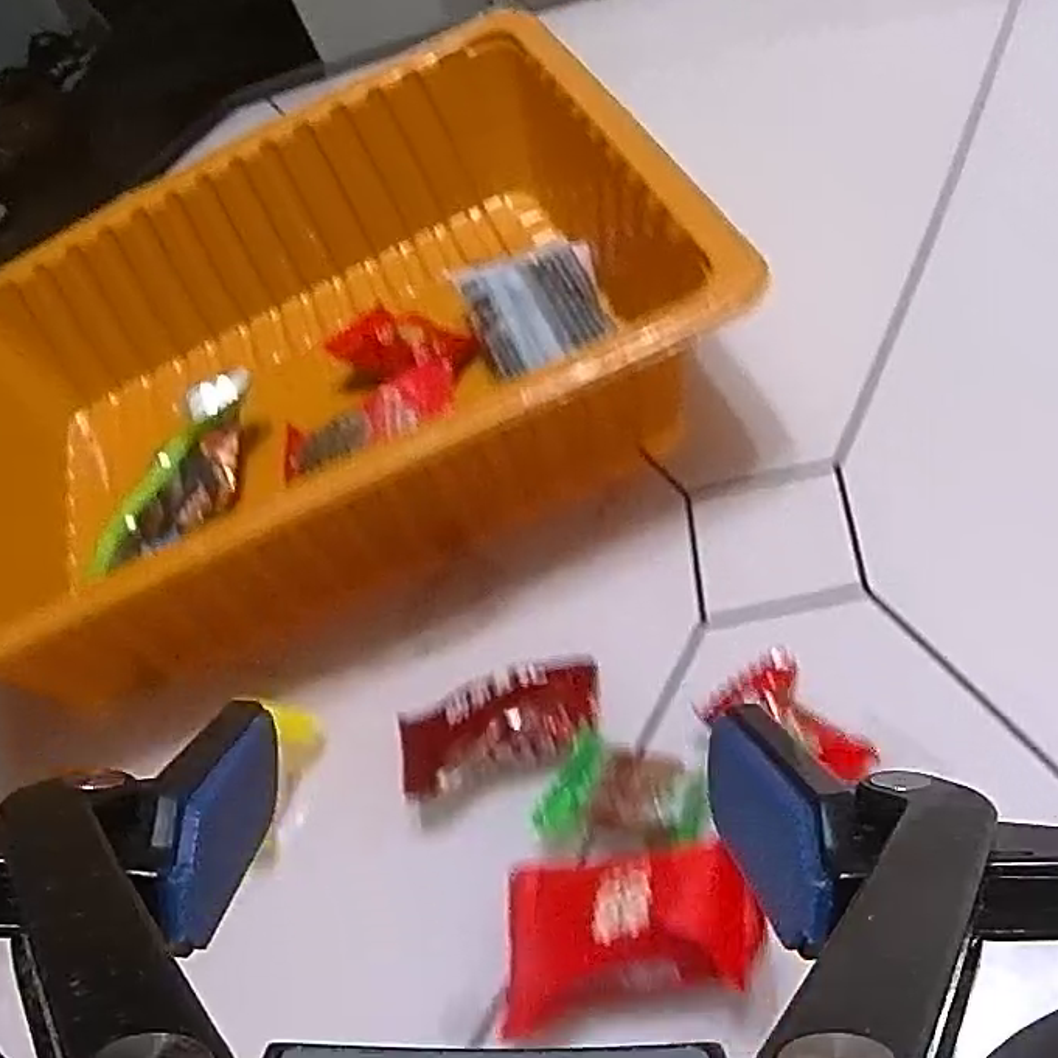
[INFO] grip width for the dark red packet seen at (516, 716) (inches): 1.0
[INFO] approx. length of the dark red packet seen at (516, 716) (inches): 2.1
[INFO] the dark red packet seen at (516, 716) distance to camera (inches): 11.5
